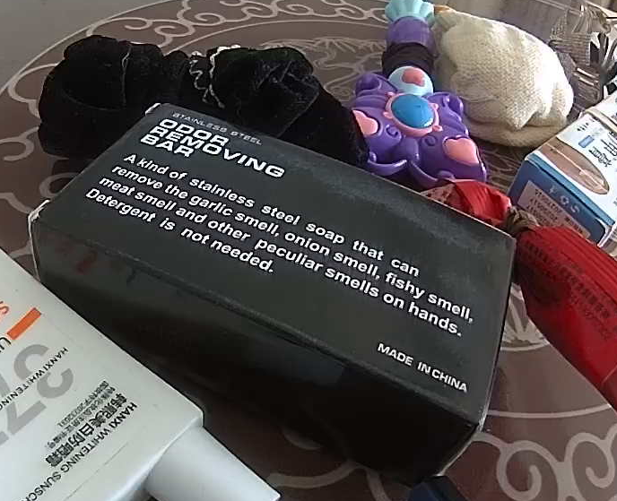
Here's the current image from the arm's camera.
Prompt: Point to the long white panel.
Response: I can't answer that: there isn't a long white panel in the photo.

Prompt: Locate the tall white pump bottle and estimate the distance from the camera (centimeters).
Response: There isn't a tall white pump bottle in this view.

Prompt: what is the distance from camera to the surface at (460, 149) minus the distance to the surface at (457, 333)
Response: ~7.6 centimeters

Prompt: Find the white sunscreen bottle and give the pixel.
Response: (14, 401)

Prompt: Give a pixel on a cream pouch, and its distance along the optical axis in centimeters.
Response: (499, 79), 20.7 centimeters

Prompt: Tell me the distance between the surface at (53, 10) and the purple toy at (418, 133).
Response: ~21.0 centimeters

